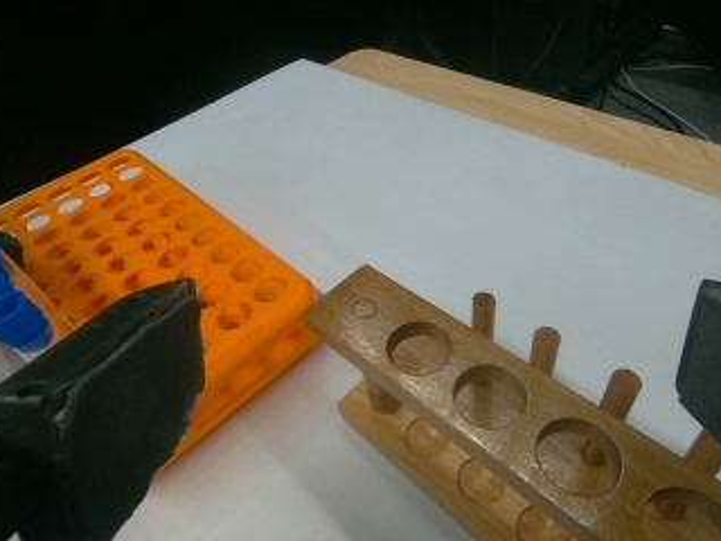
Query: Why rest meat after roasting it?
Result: Resting lets the juices settle back into the meat, so less runs out when it is cut.
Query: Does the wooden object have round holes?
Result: Yes, it has a row of round holes along its top.
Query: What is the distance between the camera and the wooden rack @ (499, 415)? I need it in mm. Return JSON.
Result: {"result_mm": 156}
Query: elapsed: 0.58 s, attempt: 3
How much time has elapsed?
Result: 0.58 s
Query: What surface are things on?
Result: They are on a white sheet or board laid over a light wood-look table.
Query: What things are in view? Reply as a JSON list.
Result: ["orange plastic rack", "wooden rack with pegs", "blue plastic object", "black gripper fingers", "white sheet or board", "table", "cables"]
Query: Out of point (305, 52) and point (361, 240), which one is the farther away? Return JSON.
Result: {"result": "point (305, 52)"}
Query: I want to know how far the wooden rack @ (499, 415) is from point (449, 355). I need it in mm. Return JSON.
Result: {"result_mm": 29}
